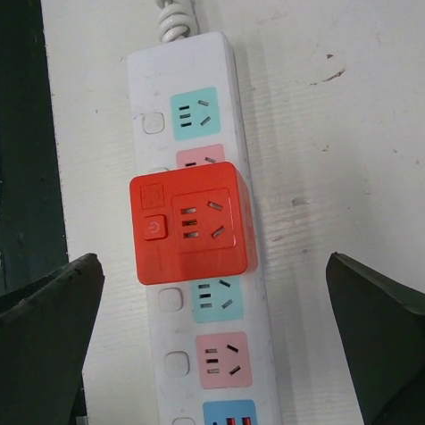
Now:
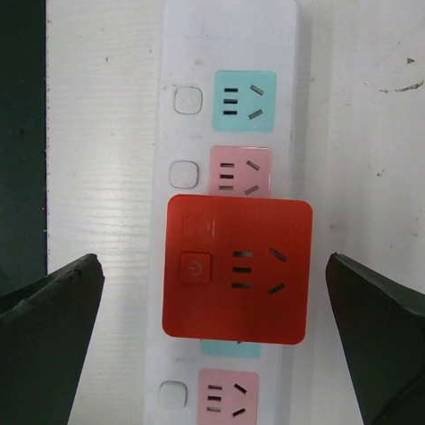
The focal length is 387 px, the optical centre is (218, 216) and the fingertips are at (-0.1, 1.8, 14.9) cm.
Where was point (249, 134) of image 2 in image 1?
[203, 137]
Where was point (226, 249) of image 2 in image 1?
[176, 210]
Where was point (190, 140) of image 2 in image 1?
[160, 151]
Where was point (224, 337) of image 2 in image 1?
[185, 278]
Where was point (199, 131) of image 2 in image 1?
[165, 143]
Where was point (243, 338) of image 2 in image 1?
[201, 276]
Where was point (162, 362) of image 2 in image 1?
[164, 335]
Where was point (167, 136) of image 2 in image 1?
[142, 152]
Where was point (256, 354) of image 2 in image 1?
[240, 315]
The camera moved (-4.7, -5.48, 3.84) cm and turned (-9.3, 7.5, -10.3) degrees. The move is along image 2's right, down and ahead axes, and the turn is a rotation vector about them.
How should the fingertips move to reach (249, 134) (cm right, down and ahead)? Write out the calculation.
Same point in image 1: (203, 137)
Lens distortion: small
Corrected for the turn = (203, 137) rotated by (9.3, -7.5, 10.3) degrees = (171, 61)
Disparity in x = 171 − 249 = -78 px
Pixels from centre = 171 − 218 = -47 px
Depth = (focal length × move right − pixels from centre × move ahead) ÷ disparity = (387 × (-4.7) − (-47) × 3.84) ÷ (-78) = (-1818.9 − (-180.48)) ÷ (-78) = -1638.42 ÷ (-78) = 21.0 cm
Right of the camera = (x − centre x) × depth ÷ focal length = (249 − 218) × 21.0 ÷ 387 = 1.7 cm
Down from the camera = (y − centre y) × depth ÷ focal length = (134 − 216) × 21.0 ÷ 387 = -4.4 cm
Offset = (right, down, depth) − fingertips = (1.7, -4.4, 21.0) − (-0.1, 1.8, 14.9) = (1.8, -6.2, 6.1) cm
Is that point where the fingertips would close? no
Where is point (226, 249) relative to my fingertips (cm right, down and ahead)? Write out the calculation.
Same point in image 1: (176, 210)
Lens distortion: small
Corrected for the turn = (176, 210) rotated by (9.3, -7.5, 10.3) degrees = (130, 133)
Disparity in y = 133 − 249 = -116 px
Pixels from centre = 133 − 216 = -83 px
Depth = (focal length × move down − pixels from centre × move ahead) ÷ disparity = (387 × (-5.48) − (-83) × 3.84) ÷ (-116) = (-2120.76 − (-318.72)) ÷ (-116) = -1802.04 ÷ (-116) = 15.5 cm
Right of the camera = (x − centre x) × depth ÷ focal length = (226 − 218) × 15.5 ÷ 387 = 0.3 cm
Down from the camera = (y − centre y) × depth ÷ focal length = (249 − 216) × 15.5 ÷ 387 = 1.3 cm
Offset = (right, down, depth) − fingertips = (0.3, 1.3, 15.5) − (-0.1, 1.8, 14.9) = (0.4, -0.5, 0.6) cm
Is that point where the fingertips would close? maybe
